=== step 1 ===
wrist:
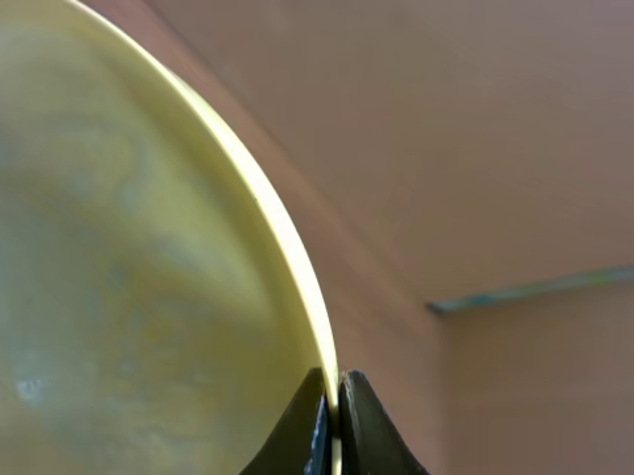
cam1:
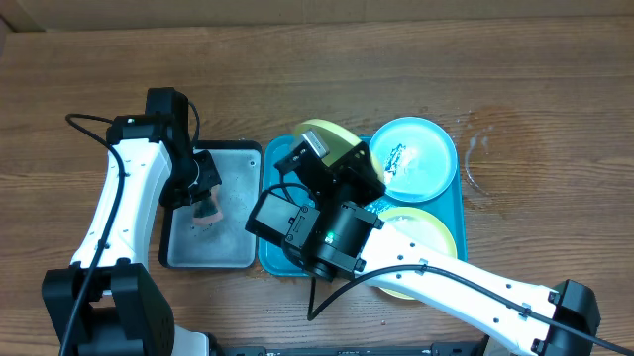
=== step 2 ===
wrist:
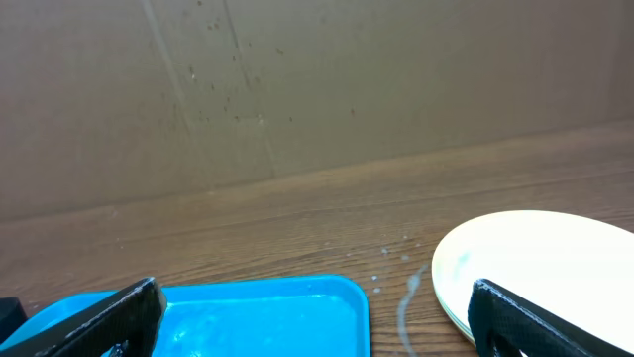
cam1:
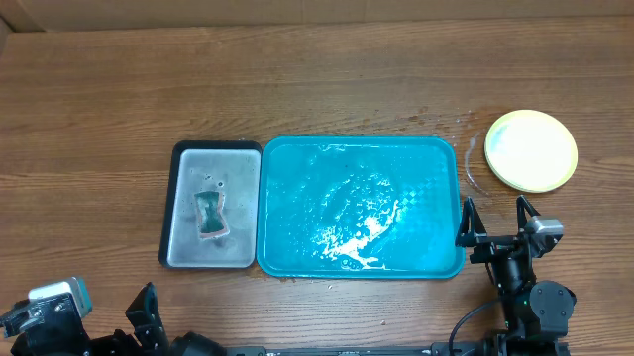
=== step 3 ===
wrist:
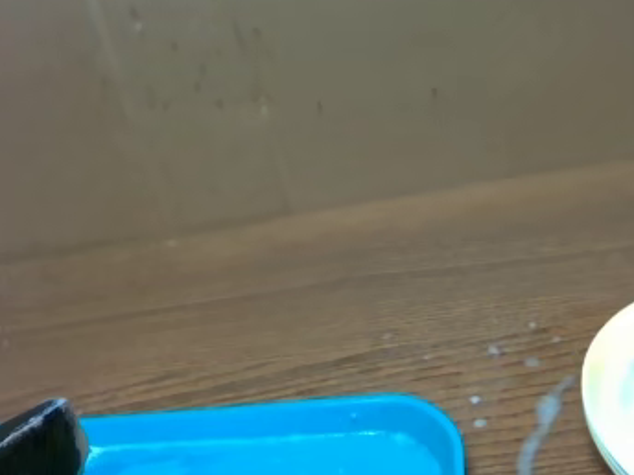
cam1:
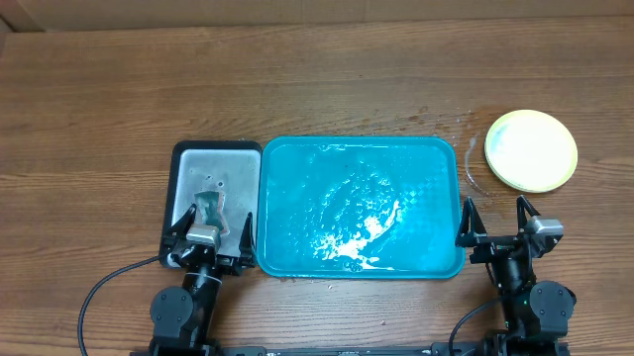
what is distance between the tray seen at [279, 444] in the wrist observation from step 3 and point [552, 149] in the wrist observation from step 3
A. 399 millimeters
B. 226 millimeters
A

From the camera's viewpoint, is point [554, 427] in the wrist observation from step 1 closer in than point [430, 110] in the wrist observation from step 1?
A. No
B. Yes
A

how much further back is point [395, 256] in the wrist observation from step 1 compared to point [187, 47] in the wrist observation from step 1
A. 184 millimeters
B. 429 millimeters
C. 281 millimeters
C

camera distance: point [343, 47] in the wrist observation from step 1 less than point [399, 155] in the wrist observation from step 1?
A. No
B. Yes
B

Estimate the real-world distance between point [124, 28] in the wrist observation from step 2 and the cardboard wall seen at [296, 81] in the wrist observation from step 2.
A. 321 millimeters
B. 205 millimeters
A

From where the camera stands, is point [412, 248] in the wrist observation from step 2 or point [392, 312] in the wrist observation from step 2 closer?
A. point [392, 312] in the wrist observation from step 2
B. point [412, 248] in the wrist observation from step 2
A

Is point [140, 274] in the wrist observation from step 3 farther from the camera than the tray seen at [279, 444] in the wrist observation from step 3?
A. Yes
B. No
A

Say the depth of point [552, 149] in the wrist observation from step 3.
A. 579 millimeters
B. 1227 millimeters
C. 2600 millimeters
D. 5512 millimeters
A

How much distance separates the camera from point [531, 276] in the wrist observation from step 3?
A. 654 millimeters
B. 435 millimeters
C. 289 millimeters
B

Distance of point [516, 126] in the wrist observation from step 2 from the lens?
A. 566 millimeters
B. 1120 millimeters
A

